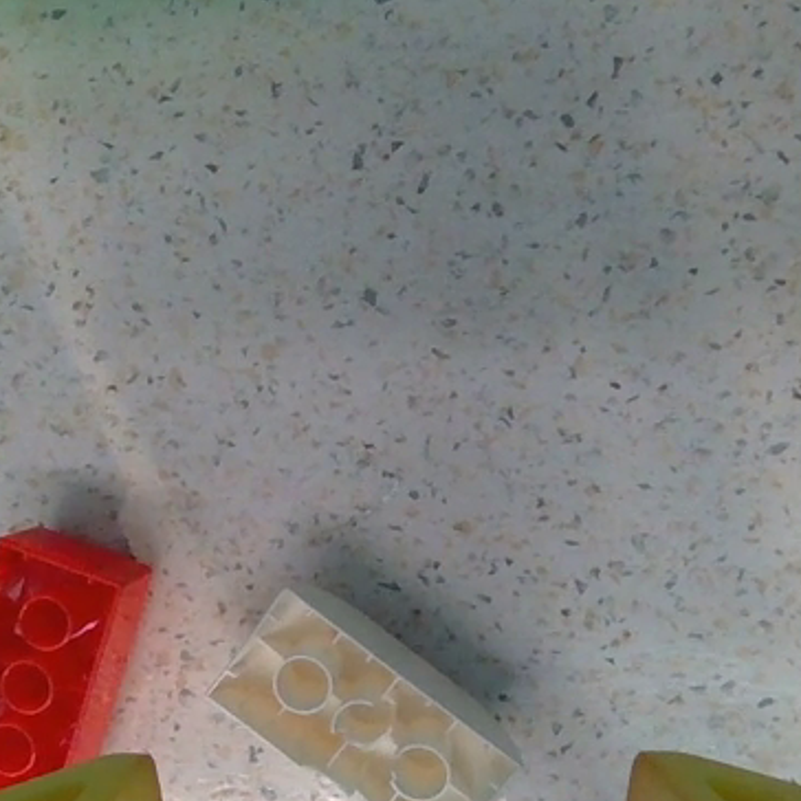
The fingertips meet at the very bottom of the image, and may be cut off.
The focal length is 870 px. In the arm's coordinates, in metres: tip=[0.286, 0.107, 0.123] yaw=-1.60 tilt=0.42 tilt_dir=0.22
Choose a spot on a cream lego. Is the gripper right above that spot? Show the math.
Cream lego: pixel (366, 725)
Going straight down, the gripper lands at: (442, 597)
Error right in the picture: about -0.016 m
Error up in the picture: about -0.024 m
Picture right, in the arm's axes = (cos(yaw), sin(yaw)) = (cos(-1.60), sin(-1.60)) = (-0.029, -1.000)
Picture up, in the arm's axes = (-sin(yaw), cos(yaw)) = (1.000, -0.029)
Move = error right * picture right + error up * picture up = -0.016 * (-0.029, -1.000) + (-0.024) * (1.000, -0.029) = (-0.024, 0.017) m
Goal = tip + move = (0.286, 0.107) + (-0.024, 0.017) = (0.262, 0.124) m
Distance to move = sqrt((-0.024)^2 + 0.017^2) = 0.029 m
Lined up (within 0.02 m)? 0.029 >= 0.02, so no
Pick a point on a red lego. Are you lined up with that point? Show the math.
Red lego: pixel (40, 661)
Going straight down, the gripper lands at: (442, 597)
Error right in the picture: about -0.092 m
Error up in the picture: about -0.012 m
Picture right, in the arm's axes = (cos(yaw), sin(yaw)) = (cos(-1.60), sin(-1.60)) = (-0.029, -1.000)
Picture up, in the arm's axes = (-sin(yaw), cos(yaw)) = (1.000, -0.029)
Move = error right * picture right + error up * picture up = -0.092 * (-0.029, -1.000) + (-0.012) * (1.000, -0.029) = (-0.009, 0.092) m
Goal = tip + move = (0.286, 0.107) + (-0.009, 0.092) = (0.277, 0.199) m
Distance to move = sqrt((-0.009)^2 + 0.092^2) = 0.092 m
Lined up (within 0.02 m)? 0.092 >= 0.02, so no
